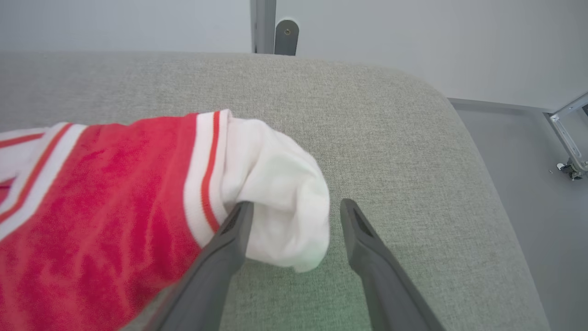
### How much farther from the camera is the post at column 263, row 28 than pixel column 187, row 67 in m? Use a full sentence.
Behind pixel column 187, row 67, at a greater camera distance, sits the post at column 263, row 28, by 0.189 m.

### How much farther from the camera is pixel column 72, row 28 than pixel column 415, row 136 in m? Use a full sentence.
Behind pixel column 415, row 136, at a greater camera distance, sits pixel column 72, row 28, by 0.098 m.

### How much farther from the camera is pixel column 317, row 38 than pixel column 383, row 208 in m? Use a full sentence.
Behind pixel column 383, row 208, at a greater camera distance, sits pixel column 317, row 38, by 0.273 m.

